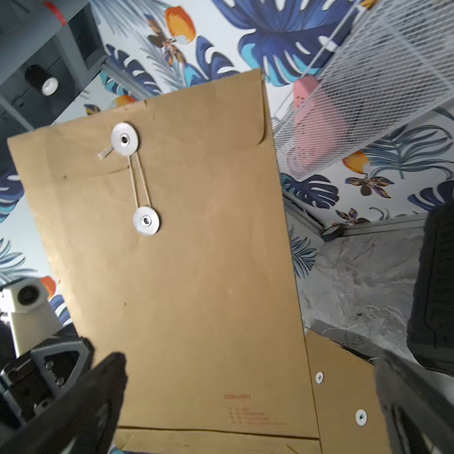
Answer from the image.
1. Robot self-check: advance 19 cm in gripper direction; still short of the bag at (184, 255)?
No
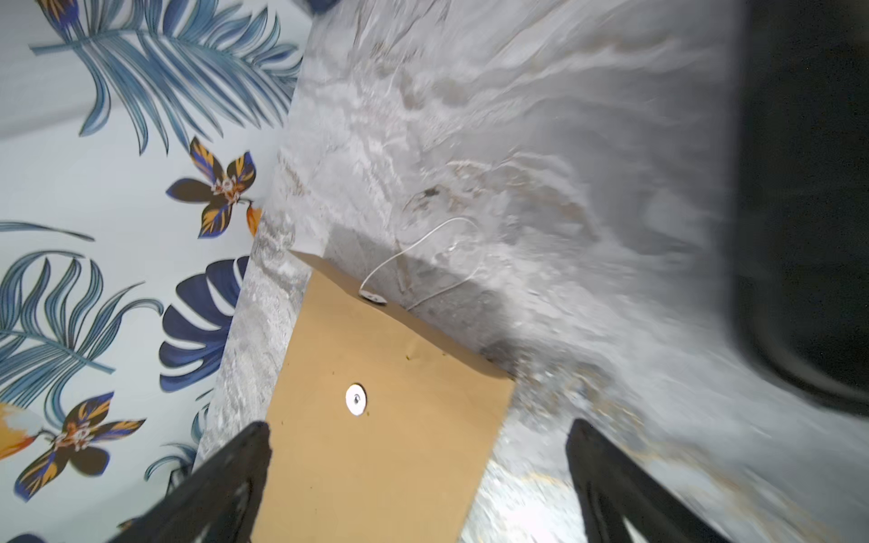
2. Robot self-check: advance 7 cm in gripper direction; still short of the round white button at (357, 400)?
Yes
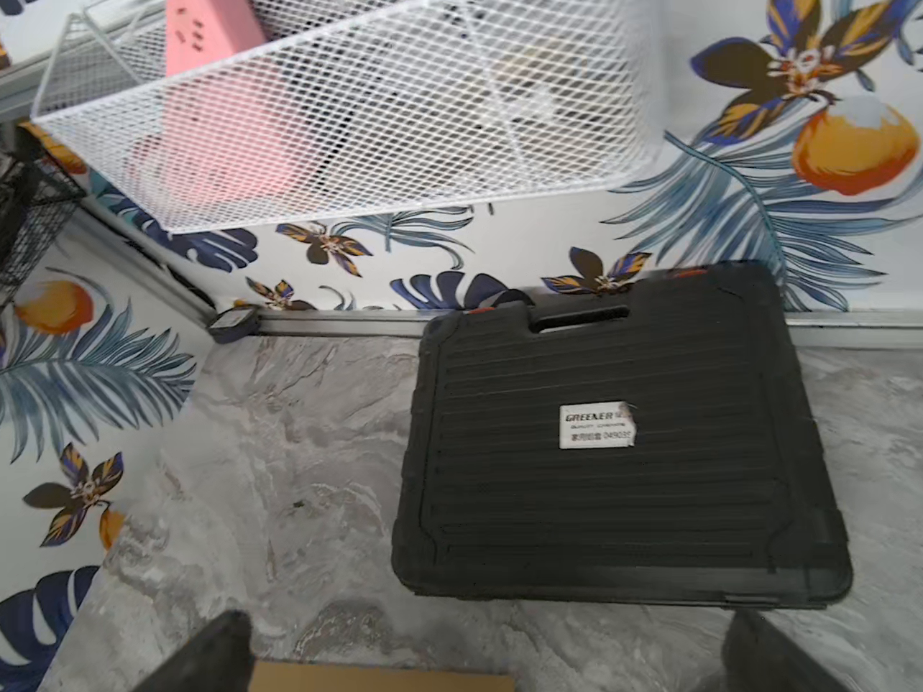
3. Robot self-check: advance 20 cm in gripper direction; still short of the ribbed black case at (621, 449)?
Yes
